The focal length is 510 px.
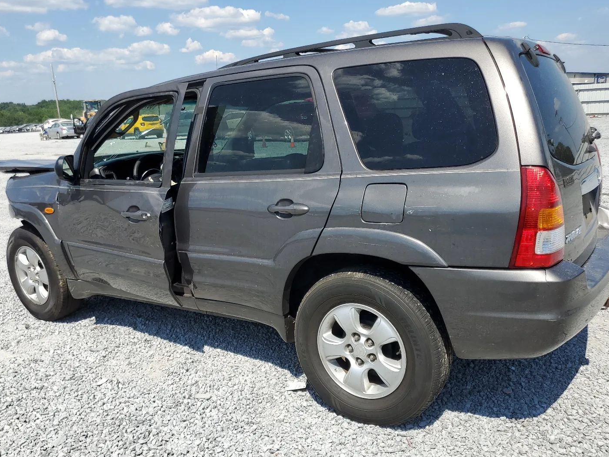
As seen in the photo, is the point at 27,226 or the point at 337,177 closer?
the point at 337,177

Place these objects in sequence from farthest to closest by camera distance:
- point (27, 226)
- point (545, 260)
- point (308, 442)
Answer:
1. point (27, 226)
2. point (308, 442)
3. point (545, 260)

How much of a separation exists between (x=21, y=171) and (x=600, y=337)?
4.80m

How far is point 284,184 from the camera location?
2.81 meters

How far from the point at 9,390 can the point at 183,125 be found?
203 centimetres

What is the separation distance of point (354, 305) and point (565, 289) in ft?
3.24

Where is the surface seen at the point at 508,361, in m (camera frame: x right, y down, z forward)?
(1.33, 0.87, 3.31)

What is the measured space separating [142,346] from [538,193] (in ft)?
9.71

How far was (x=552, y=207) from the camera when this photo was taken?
2221 millimetres

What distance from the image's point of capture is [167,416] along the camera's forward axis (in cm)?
291

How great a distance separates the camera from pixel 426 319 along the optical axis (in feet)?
8.07

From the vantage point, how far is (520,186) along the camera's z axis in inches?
86.6

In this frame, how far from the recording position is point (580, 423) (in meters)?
2.64

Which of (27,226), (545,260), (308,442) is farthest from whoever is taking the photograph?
(27,226)

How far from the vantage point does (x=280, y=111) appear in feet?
9.70

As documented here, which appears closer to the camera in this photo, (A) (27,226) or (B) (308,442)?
(B) (308,442)

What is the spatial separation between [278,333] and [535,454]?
1657 mm

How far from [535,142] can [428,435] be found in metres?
1.56

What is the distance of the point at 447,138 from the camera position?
238cm

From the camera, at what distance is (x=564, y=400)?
2.86 meters

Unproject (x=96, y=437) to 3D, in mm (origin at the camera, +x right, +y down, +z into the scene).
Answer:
(-1126, 1129, 2749)

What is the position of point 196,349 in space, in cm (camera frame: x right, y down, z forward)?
(-79, 89, 374)

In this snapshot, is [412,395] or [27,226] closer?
[412,395]
